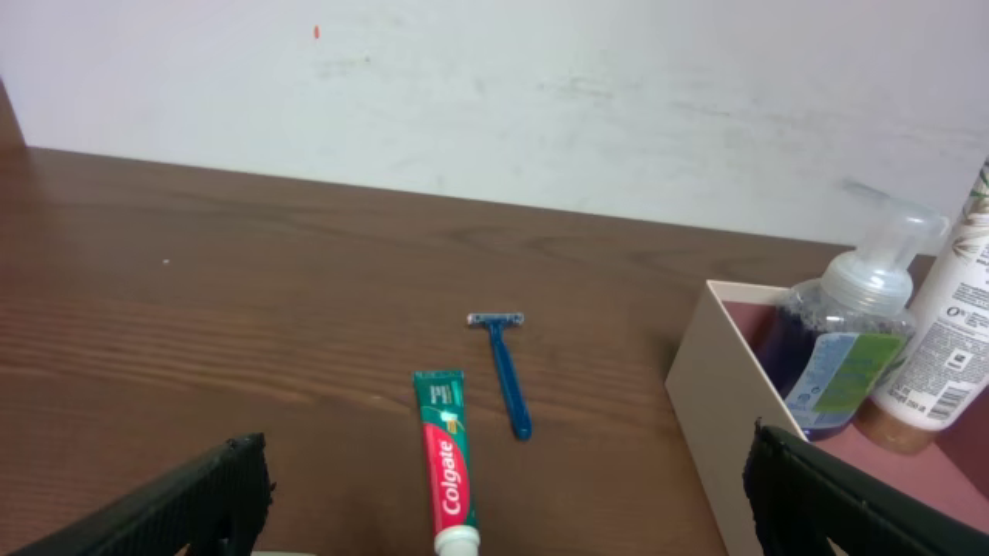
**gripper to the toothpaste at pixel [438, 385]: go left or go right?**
Left.

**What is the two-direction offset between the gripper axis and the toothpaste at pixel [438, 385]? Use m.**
Left: 0.039 m, down: 0.132 m.

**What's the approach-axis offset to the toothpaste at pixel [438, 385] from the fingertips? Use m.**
0.191 m.

